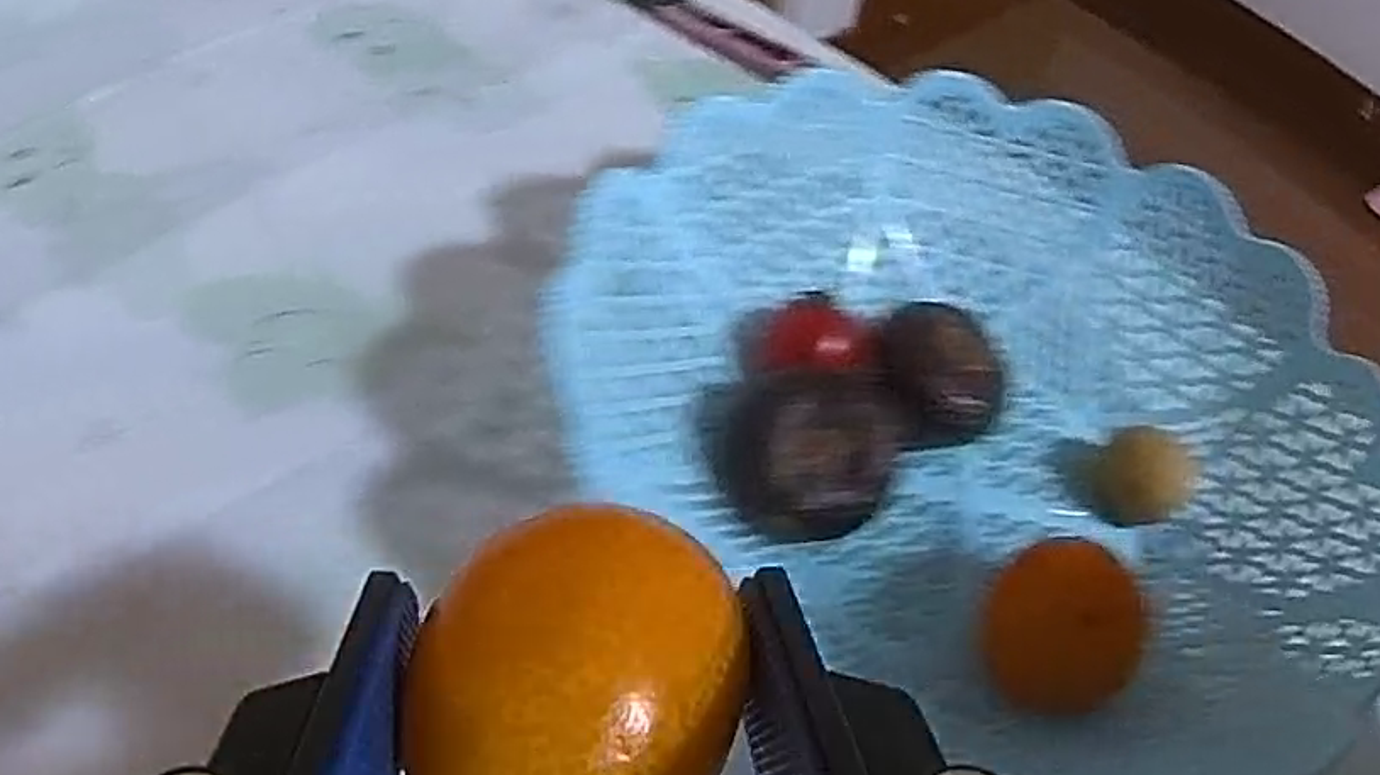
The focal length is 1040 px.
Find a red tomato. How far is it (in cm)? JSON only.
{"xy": [807, 334], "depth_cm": 24.8}
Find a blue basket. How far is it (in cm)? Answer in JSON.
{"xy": [1128, 295], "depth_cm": 27.1}
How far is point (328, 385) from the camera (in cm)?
26.1
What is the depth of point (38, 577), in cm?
21.5
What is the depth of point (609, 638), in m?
0.099
